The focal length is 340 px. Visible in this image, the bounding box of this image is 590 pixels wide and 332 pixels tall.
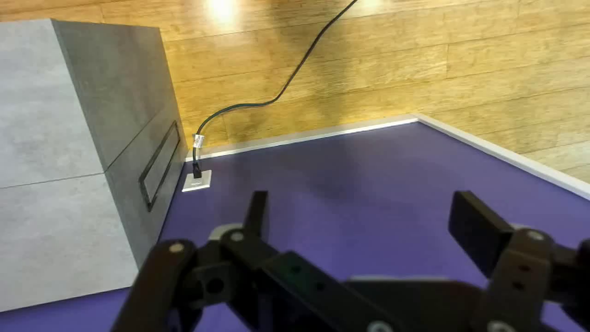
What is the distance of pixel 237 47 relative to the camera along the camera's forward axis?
1243mm

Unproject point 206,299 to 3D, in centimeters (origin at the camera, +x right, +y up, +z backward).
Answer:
(-3.1, -4.5, -11.4)

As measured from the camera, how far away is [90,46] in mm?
574

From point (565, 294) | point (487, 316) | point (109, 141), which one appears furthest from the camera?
point (109, 141)

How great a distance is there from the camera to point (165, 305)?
85 mm

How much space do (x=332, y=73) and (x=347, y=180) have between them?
0.568 metres

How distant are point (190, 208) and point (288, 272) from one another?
34.21 inches

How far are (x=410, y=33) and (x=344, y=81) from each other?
0.315 m

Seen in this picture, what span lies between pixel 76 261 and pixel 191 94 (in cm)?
81.4

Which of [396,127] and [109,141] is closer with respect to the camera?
[109,141]

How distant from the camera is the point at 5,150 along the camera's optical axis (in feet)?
1.665

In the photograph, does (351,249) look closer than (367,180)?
Yes

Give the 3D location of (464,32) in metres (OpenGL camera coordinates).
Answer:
(0.672, 0.546, -1.362)

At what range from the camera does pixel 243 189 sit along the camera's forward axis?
979 millimetres

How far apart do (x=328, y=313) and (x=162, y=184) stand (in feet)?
2.926

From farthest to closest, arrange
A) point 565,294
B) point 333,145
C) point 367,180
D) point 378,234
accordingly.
1. point 333,145
2. point 367,180
3. point 378,234
4. point 565,294

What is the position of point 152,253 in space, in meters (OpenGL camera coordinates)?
(-0.046, -0.027, -0.106)

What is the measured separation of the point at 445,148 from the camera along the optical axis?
106.7cm

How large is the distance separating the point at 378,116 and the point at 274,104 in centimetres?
44.2

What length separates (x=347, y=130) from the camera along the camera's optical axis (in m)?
1.347

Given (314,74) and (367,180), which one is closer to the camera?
(367,180)

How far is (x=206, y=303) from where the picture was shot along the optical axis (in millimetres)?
115

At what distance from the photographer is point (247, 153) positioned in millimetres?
1276
